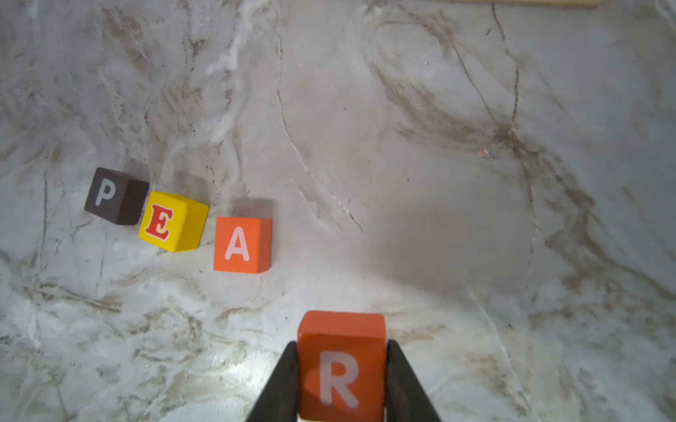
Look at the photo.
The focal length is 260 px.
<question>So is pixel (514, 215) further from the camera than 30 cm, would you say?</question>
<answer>no</answer>
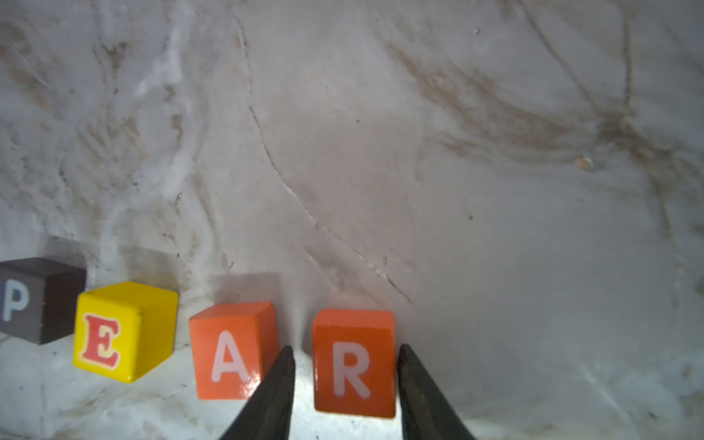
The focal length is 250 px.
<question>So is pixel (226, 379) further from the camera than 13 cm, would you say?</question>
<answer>no</answer>
